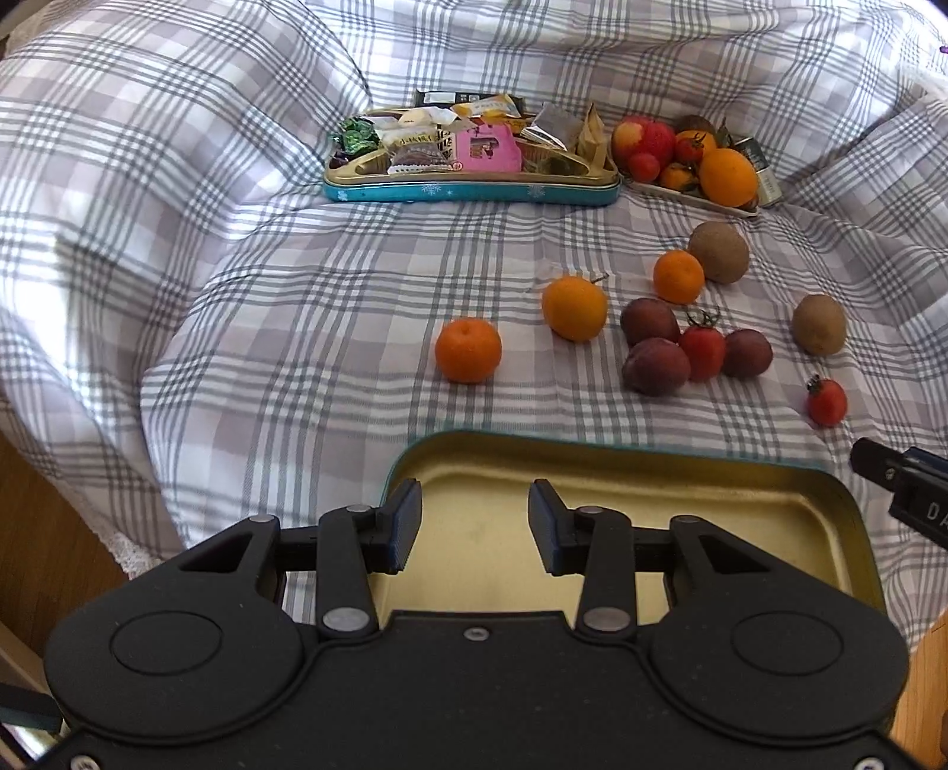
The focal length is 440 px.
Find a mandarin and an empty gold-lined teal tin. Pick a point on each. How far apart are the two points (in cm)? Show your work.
Mandarin: pixel (468, 350), depth ~ 25.2 cm
Empty gold-lined teal tin: pixel (652, 492), depth ~ 24.4 cm
Difference in the image plane ~ 13.7 cm
Depth difference = 25.2 - 24.4 = 0.8 cm
Straight-line distance = sqrt(difference in the image plane**2 + depth difference**2) = sqrt(13.7**2 + 0.8**2) = 13.7 cm
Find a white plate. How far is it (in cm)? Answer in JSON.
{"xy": [687, 197], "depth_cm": 41.9}
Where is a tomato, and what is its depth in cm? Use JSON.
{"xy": [703, 353], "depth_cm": 26.3}
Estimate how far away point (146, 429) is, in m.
0.25
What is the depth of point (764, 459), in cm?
23.8
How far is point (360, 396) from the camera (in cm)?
26.1
